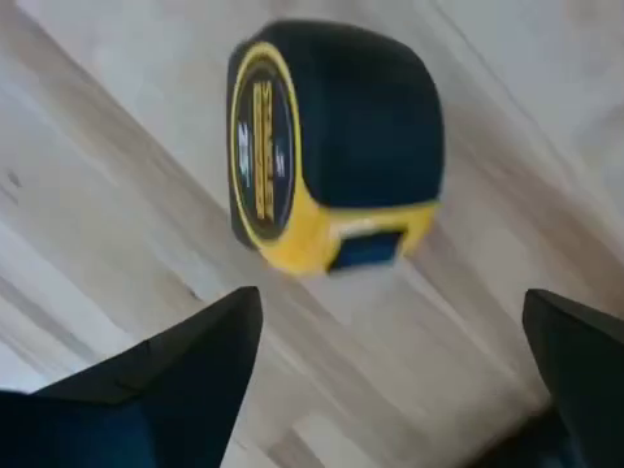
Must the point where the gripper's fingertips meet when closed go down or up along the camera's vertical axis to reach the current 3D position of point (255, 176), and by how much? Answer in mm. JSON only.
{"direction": "up", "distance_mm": 38}

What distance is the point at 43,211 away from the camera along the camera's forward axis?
219 mm

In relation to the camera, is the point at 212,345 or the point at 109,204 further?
the point at 109,204

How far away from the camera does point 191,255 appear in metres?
0.213

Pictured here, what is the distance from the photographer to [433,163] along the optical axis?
12.4cm

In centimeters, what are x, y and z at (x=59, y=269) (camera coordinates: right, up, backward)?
(-12.5, -1.8, -22.6)

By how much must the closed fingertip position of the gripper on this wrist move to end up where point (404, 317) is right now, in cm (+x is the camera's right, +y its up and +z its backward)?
(2.3, -2.1, -9.6)

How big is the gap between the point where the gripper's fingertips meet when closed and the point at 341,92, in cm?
5.9

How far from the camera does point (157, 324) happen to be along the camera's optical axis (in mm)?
225

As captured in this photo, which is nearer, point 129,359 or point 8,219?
point 129,359

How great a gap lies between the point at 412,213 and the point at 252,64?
67mm

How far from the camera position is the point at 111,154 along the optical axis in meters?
0.207

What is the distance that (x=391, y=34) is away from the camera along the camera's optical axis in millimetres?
174

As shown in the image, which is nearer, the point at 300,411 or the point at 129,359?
the point at 129,359

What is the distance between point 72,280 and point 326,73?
18.0 cm

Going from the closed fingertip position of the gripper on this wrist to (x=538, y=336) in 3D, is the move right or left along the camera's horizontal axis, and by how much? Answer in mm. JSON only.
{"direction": "right", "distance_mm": 32}

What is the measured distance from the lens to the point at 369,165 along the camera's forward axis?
117 mm

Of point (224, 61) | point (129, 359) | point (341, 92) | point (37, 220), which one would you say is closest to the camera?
point (129, 359)

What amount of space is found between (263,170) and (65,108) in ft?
0.409

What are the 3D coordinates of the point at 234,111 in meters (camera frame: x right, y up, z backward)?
(-0.026, 0.042, -0.149)

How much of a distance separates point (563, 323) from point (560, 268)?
0.386 feet

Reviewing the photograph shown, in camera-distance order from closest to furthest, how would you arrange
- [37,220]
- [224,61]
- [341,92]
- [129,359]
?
[129,359] → [341,92] → [224,61] → [37,220]

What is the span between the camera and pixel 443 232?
0.624 feet

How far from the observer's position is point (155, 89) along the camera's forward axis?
0.644 ft

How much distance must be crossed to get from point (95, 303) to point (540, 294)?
8.27 inches

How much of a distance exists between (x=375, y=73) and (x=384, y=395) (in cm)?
16.2

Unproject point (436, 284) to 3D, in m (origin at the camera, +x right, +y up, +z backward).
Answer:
(0.059, -0.024, -0.197)
